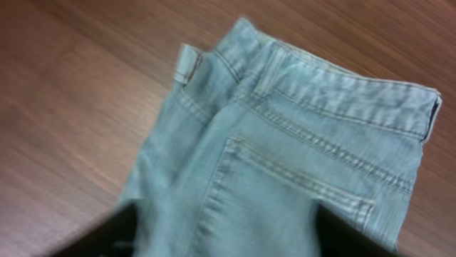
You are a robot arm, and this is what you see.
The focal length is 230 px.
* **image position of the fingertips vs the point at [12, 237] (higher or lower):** higher
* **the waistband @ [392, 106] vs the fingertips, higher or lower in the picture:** higher
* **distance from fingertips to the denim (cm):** 15
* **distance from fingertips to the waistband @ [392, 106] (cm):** 24
